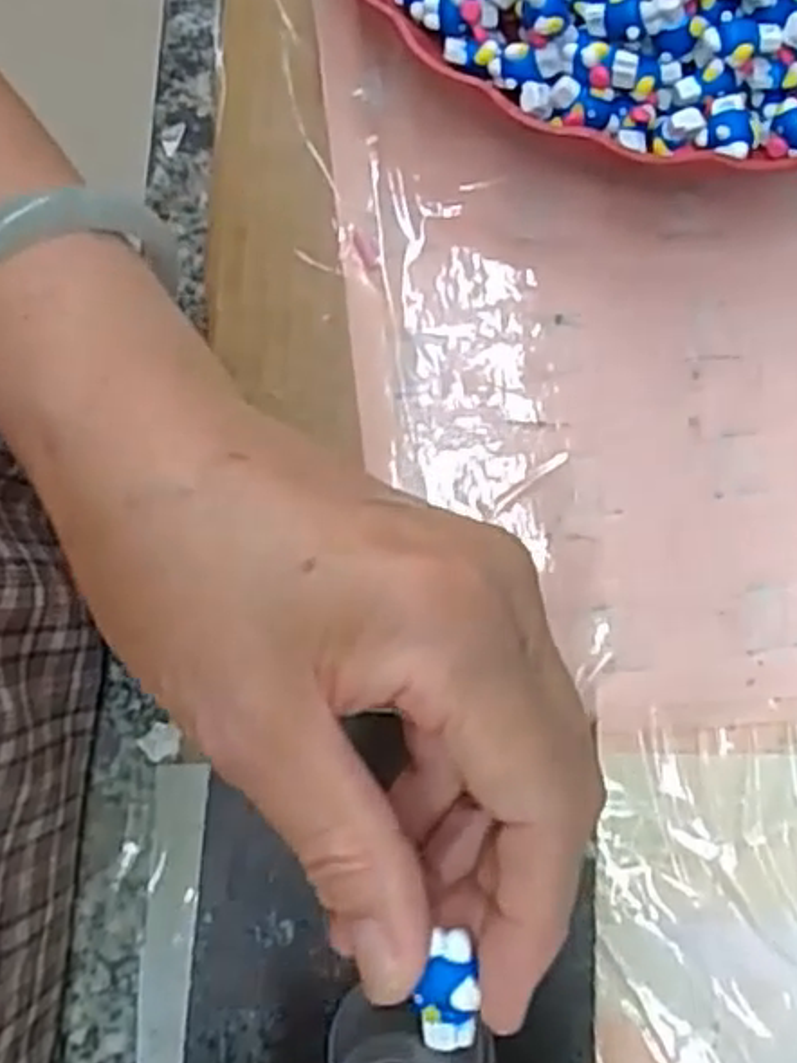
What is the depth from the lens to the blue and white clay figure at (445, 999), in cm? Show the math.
Edge pixels: (446, 930), (445, 1053)
Actual span across the line of sight ~ 2.3 cm
Span in pixels = sqrt((446 - 445)**2 + (1053 - 930)**2) = 123 px
Focal length ~ 1040 px
Distance from the camera = focal length * actual span / span in pixels = 1040 * 2.3 / 123 = 19.4 cm
